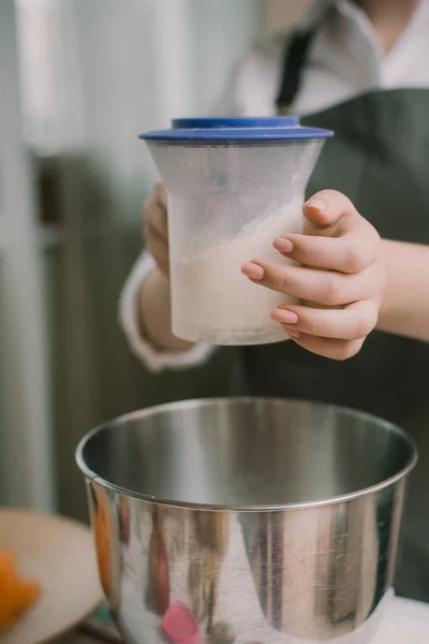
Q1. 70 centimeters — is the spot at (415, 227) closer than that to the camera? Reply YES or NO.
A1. NO

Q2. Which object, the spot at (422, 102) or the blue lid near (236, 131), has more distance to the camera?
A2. the spot at (422, 102)

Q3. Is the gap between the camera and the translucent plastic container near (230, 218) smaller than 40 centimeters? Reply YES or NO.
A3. NO

